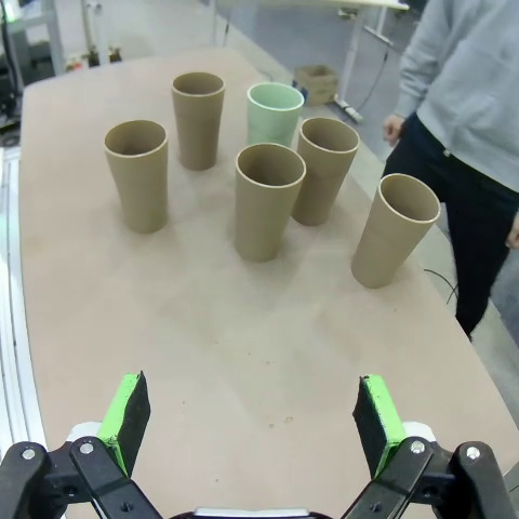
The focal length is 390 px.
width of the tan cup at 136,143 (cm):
7.3
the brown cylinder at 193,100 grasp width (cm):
7.2
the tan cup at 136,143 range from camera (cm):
53.7
